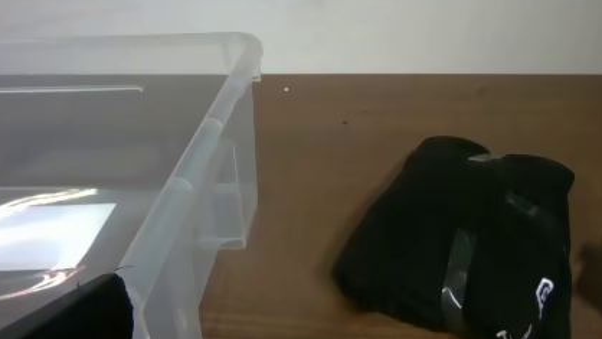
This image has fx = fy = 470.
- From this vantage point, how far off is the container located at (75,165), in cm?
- 40.0 cm
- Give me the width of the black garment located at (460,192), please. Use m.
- 0.131 m
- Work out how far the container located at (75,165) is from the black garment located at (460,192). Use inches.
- 12.7 in
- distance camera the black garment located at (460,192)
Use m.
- 0.315 m
